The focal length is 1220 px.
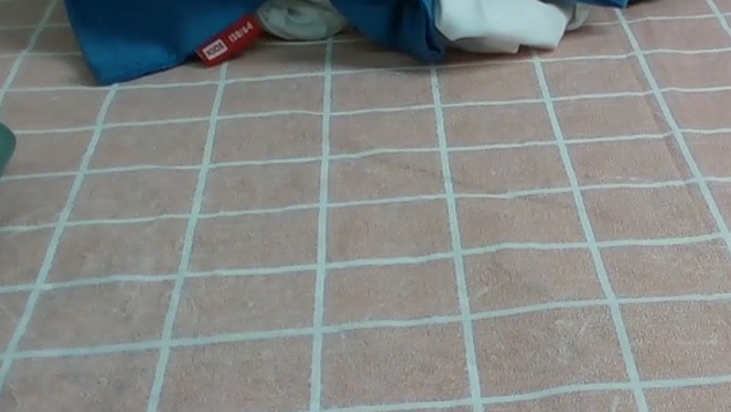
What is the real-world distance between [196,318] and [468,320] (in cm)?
9.1

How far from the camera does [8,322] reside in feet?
1.379

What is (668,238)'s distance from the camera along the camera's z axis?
0.431m

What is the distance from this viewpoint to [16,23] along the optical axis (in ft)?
2.098

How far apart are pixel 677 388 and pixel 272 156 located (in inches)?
8.22

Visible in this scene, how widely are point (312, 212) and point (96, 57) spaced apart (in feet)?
0.535

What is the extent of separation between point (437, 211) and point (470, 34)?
0.114m

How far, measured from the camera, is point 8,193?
495 mm

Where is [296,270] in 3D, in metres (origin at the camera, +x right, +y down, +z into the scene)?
(-0.024, 0.023, 0.434)

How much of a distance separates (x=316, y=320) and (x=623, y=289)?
0.340 ft

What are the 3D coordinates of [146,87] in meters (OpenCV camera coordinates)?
(-0.098, -0.053, 0.567)

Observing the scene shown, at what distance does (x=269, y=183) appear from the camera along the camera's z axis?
1.595 ft

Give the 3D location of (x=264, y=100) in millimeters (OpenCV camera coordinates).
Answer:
(-44, -46, 547)

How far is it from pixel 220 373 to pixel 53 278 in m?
0.087

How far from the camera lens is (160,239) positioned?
45.7cm

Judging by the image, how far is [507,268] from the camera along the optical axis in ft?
1.388

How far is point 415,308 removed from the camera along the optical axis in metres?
0.409

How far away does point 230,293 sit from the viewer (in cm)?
42.4
